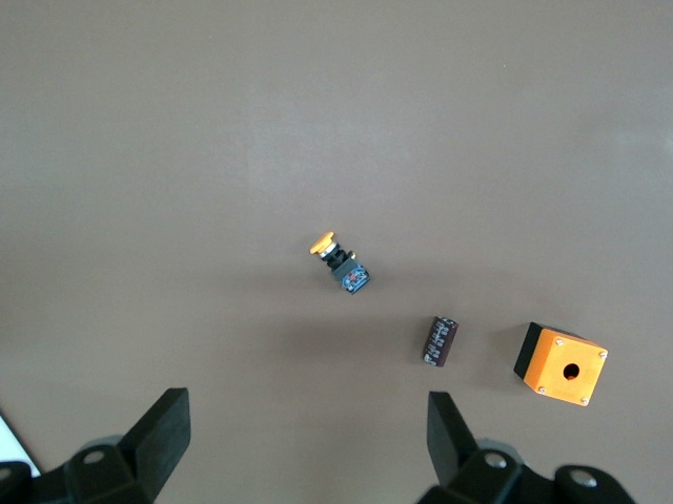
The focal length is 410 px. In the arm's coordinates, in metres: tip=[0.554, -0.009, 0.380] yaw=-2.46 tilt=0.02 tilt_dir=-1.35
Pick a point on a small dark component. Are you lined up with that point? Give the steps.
Small dark component: pixel (440, 342)
Going straight down, the gripper lands at: (325, 271)
Error right in the image ≈ 0.149 m
Error up in the image ≈ -0.093 m
Image right, in the arm's axes = (cos(yaw), sin(yaw)) = (cos(-2.46), sin(-2.46)) = (-0.777, -0.630)
Image up, in the arm's axes = (-sin(yaw), cos(yaw)) = (0.630, -0.777)
Move = error right × image right + error up × image up = 0.149 × (-0.777, -0.630) + (-0.093) × (0.630, -0.777) = (-0.174, -0.022) m
New position = tip + move = (0.554, -0.009) + (-0.174, -0.022) = (0.380, -0.031) m
Distance to move = √((-0.174)² + (-0.022)²) = 0.175 m
Lined up (within 0.02 m)? 0.175 ≥ 0.02, so no
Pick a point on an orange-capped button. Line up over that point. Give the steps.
Orange-capped button: pixel (339, 264)
Going straight down, the gripper lands at: (325, 271)
Error right in the image ≈ 0.018 m
Error up in the image ≈ 0.013 m
Image right, in the arm's axes = (cos(yaw), sin(yaw)) = (cos(-2.46), sin(-2.46)) = (-0.777, -0.630)
Image up, in the arm's axes = (-sin(yaw), cos(yaw)) = (0.630, -0.777)
Move = error right × image right + error up × image up = 0.018 × (-0.777, -0.630) + 0.013 × (0.630, -0.777) = (-0.006, -0.021) m
New position = tip + move = (0.554, -0.009) + (-0.006, -0.021) = (0.548, -0.030) m
Distance to move = √((-0.006)² + (-0.021)²) = 0.022 m
Lined up before moving (within 0.02 m)? 0.022 ≥ 0.02, so no
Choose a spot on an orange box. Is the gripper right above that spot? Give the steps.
Orange box: pixel (559, 364)
Going straight down, the gripper lands at: (325, 271)
Error right in the image ≈ 0.289 m
Error up in the image ≈ -0.112 m
Image right, in the arm's axes = (cos(yaw), sin(yaw)) = (cos(-2.46), sin(-2.46)) = (-0.777, -0.630)
Image up, in the arm's axes = (-sin(yaw), cos(yaw)) = (0.630, -0.777)
Move = error right × image right + error up × image up = 0.289 × (-0.777, -0.630) + (-0.112) × (0.630, -0.777) = (-0.295, -0.095) m
New position = tip + move = (0.554, -0.009) + (-0.295, -0.095) = (0.259, -0.104) m
Distance to move = √((-0.295)² + (-0.095)²) = 0.310 m
Lined up (within 0.02 m)? 0.310 ≥ 0.02, so no
